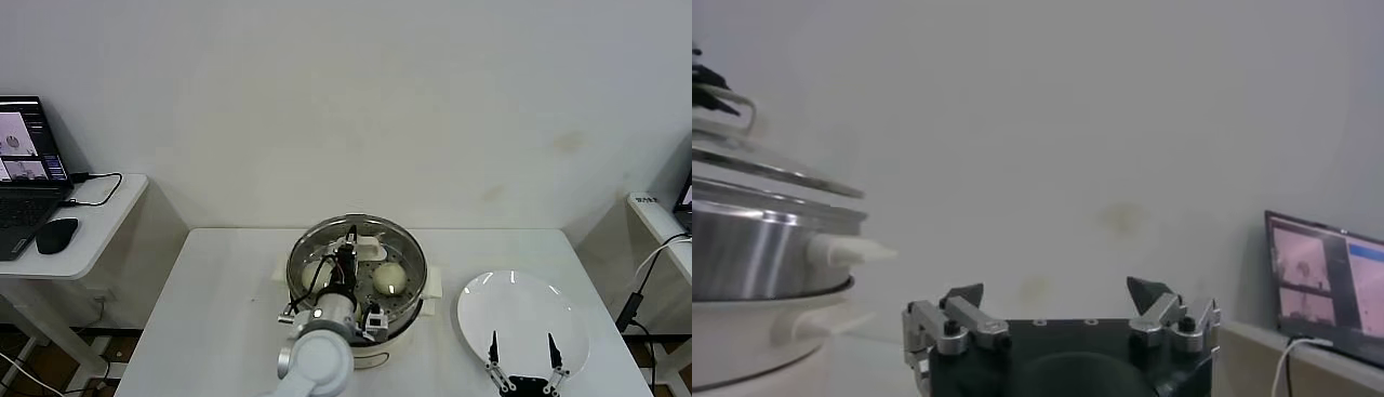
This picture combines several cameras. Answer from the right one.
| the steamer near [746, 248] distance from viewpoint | 0.239 m |
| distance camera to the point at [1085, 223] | 0.742 m |
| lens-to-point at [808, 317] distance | 0.276 m |
